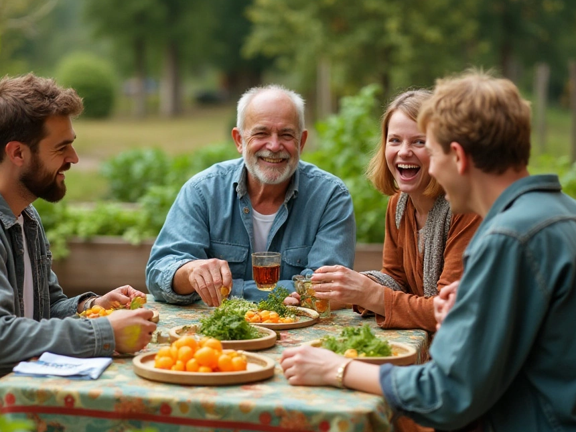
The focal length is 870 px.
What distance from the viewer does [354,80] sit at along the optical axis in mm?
16762

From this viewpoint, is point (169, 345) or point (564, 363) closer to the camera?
point (564, 363)

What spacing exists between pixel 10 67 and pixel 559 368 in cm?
2076

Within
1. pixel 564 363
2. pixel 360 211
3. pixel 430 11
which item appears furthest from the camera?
pixel 430 11

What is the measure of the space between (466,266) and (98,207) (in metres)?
6.01

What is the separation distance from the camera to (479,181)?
235cm

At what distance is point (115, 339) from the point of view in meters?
2.66

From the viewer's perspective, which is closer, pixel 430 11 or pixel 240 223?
pixel 240 223

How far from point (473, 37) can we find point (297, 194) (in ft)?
59.3

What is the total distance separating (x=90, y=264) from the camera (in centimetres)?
751

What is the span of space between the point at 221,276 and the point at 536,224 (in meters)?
1.54

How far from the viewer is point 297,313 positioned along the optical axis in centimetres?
337

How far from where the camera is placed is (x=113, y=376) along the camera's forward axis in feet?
8.14

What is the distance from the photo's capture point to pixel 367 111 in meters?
7.60

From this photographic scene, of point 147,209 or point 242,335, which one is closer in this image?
point 242,335

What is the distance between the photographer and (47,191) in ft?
10.0

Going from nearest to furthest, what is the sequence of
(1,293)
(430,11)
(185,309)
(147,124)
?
1. (1,293)
2. (185,309)
3. (430,11)
4. (147,124)

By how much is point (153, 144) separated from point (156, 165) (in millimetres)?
15800

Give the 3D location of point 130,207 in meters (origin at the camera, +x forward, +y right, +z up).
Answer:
(8.84, -1.60, 0.08)

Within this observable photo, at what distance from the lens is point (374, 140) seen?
7.47 meters

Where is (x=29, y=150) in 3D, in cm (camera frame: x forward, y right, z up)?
(298, -89, 23)

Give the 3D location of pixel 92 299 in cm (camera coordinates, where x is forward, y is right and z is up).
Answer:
(339, -76, -33)

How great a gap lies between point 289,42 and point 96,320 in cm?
1634
